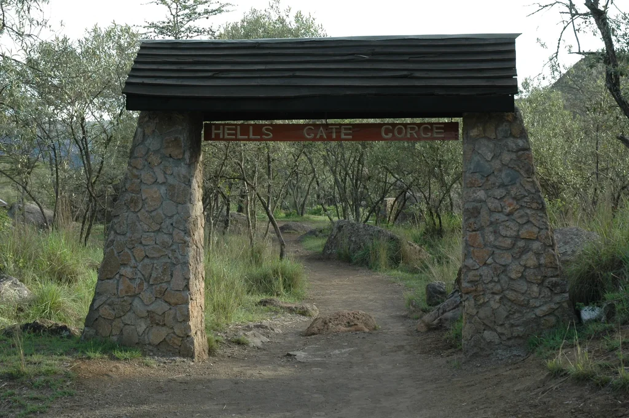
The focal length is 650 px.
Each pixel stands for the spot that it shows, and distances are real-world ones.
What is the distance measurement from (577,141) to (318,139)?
8.99 meters

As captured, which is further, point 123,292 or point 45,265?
point 45,265

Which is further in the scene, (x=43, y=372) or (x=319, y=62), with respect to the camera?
(x=319, y=62)

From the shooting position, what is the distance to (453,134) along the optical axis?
26.2ft

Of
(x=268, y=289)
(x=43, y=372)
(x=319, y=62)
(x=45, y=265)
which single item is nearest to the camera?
(x=43, y=372)

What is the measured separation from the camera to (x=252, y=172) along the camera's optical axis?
16.5 meters

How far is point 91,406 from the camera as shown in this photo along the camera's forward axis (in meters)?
6.24

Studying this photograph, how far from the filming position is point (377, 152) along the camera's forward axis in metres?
19.6

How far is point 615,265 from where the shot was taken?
742cm

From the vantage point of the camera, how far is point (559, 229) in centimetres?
874

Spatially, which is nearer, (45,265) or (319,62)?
(319,62)

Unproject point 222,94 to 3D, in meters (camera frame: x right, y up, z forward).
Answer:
(-1.08, 1.33, 7.64)

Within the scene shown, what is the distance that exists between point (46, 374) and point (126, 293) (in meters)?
1.31

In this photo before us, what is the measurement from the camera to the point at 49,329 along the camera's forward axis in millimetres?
8172

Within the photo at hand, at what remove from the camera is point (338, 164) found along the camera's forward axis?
21734 millimetres

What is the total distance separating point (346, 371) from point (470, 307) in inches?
67.1

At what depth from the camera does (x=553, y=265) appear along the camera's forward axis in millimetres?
7379

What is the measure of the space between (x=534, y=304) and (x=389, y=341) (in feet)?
8.75

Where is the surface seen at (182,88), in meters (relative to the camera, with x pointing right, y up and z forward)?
(-1.55, 1.41, 7.67)

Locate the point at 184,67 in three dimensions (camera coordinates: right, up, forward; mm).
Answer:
(-1604, 1741, 8070)

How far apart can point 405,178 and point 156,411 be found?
593 inches

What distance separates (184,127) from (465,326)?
4.05m

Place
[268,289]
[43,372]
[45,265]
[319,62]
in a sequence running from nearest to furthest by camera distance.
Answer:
[43,372]
[319,62]
[45,265]
[268,289]
